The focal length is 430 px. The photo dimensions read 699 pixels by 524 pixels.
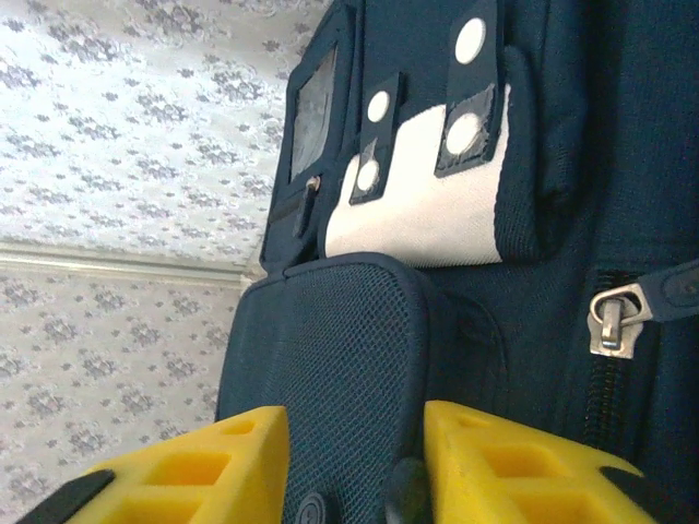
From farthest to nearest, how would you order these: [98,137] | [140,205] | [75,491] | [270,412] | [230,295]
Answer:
[230,295] > [140,205] > [98,137] > [270,412] > [75,491]

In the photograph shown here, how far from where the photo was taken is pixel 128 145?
0.484m

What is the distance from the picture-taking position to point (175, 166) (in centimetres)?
52.6

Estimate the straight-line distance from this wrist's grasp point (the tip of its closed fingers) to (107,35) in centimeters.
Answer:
40.0

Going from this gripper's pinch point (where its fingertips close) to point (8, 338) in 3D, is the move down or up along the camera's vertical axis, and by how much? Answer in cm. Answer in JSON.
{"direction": "down", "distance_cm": 8.7}

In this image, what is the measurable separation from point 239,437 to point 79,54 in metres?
0.422

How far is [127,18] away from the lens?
339 mm

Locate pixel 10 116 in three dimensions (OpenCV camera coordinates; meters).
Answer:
(-0.350, -0.149, 0.433)

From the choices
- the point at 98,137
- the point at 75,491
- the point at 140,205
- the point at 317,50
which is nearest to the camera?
the point at 75,491

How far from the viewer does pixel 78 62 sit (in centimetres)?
37.6

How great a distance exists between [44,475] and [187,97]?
0.602 m

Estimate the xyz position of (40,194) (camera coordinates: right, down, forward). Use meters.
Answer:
(-0.420, -0.090, 0.570)

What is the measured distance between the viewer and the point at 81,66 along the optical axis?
379 millimetres

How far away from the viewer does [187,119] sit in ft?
1.479

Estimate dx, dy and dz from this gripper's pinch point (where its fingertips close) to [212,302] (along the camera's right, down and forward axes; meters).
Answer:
(-0.270, 0.044, 0.728)

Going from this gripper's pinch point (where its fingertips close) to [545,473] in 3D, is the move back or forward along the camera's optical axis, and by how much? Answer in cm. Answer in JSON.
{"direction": "back", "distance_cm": 2.6}

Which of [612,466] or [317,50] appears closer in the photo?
[612,466]

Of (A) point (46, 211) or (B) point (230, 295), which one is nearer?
(A) point (46, 211)

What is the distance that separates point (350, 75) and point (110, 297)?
688 millimetres

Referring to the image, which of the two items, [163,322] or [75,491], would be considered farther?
[163,322]

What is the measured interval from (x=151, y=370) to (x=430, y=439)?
0.765 m

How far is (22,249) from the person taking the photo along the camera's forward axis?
0.702m

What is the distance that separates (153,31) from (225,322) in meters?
0.567

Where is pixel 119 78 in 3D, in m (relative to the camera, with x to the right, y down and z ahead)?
(-0.217, -0.171, 0.394)

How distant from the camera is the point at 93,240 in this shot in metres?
0.707

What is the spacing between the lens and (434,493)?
8.1 cm

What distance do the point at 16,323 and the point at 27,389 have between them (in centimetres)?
10.7
